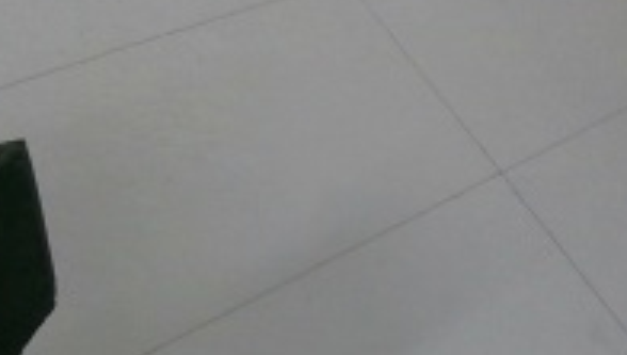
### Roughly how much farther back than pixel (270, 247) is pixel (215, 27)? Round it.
Approx. 4 cm.

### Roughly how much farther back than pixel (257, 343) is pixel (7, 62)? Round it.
Approx. 3 cm.

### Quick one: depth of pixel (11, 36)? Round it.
Approx. 22 cm.

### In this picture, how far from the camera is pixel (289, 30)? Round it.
Approx. 24 cm.

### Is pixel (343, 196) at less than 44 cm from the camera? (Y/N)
Y.

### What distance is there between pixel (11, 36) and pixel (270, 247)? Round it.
Approx. 11 cm.

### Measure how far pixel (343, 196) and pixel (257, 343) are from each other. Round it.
Approx. 5 cm.

